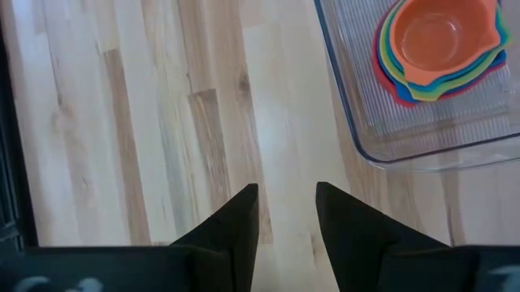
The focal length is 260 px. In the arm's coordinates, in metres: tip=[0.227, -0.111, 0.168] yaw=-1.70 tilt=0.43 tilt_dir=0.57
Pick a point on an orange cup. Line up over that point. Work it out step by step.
Orange cup: at (443, 29)
Spot straight below the gripper: (320, 162)
Offset right in the image ≈ 0.091 m
Offset up in the image ≈ 0.102 m
Image right, in the arm's axes = (cos(yaw), sin(yaw)) = (cos(-1.70), sin(-1.70)) = (-0.129, -0.992)
Image up, in the arm's axes = (-sin(yaw), cos(yaw)) = (0.992, -0.129)
Move = offset right × image right + offset up × image up = 0.091 × (-0.129, -0.992) + 0.102 × (0.992, -0.129) = (0.089, -0.103) m
Target = tip + move = (0.227, -0.111) + (0.089, -0.103) = (0.316, -0.214) m
Length of the move = √(0.089² + (-0.103)²) = 0.136 m
Lined up to begin with (within 0.02 m)? 0.136 ≥ 0.02, so no
